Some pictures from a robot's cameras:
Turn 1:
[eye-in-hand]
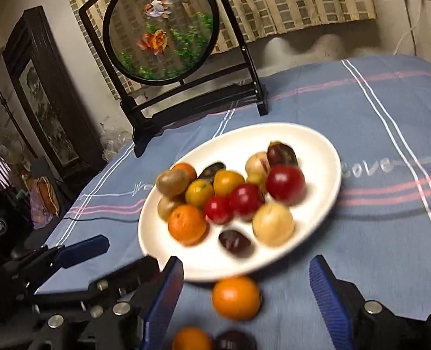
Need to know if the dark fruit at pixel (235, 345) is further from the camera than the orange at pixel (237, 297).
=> no
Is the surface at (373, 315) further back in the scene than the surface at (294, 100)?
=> no
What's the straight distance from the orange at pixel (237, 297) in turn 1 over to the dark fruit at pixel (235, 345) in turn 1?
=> It comes to 0.04 m.
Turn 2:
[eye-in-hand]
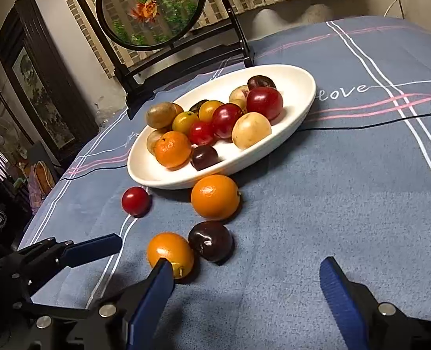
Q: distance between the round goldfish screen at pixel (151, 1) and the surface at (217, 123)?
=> 0.47 m or so.
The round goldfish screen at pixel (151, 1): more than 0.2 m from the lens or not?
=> yes
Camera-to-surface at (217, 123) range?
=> Roughly 0.26 m from the viewpoint.
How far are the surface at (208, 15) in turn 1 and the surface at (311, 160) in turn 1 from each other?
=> The distance is about 0.40 m.
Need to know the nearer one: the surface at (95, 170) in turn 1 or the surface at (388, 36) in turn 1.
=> Going with the surface at (388, 36) in turn 1.
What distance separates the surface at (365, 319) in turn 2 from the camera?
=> About 0.06 m.
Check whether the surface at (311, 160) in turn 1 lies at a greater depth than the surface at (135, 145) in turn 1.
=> no
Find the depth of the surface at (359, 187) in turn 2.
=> Roughly 0.16 m.
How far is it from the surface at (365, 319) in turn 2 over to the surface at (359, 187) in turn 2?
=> About 0.12 m apart.
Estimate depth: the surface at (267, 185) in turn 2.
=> The depth is 0.20 m.
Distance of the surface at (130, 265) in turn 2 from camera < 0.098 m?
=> no
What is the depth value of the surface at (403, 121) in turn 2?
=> About 0.17 m from the camera.
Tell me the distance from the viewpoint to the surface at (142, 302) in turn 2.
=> It's about 0.08 m away.
